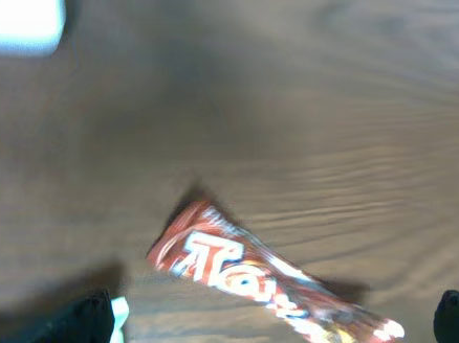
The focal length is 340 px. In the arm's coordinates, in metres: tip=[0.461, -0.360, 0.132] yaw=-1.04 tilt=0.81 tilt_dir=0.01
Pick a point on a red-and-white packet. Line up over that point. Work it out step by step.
Red-and-white packet: at (210, 252)
Where the gripper would land: (167, 284)
Gap right in the image ≈ 0.020 m
Gap up in the image ≈ 0.020 m
Image right, in the arm's axes = (cos(yaw), sin(yaw)) = (cos(-1.04), sin(-1.04)) = (0.506, -0.862)
Image up, in the arm's axes = (-sin(yaw), cos(yaw)) = (0.862, 0.506)
Move = gap right · image right + gap up · image up = 0.020 · (0.506, -0.862) + 0.020 · (0.862, 0.506) = (0.027, -0.007) m
New position = tip + move = (0.461, -0.360) + (0.027, -0.007) = (0.488, -0.367) m
Distance to move = √(0.027² + (-0.007)²) = 0.028 m
Lined up to begin with (within 0.02 m)? 0.028 ≥ 0.02, so no
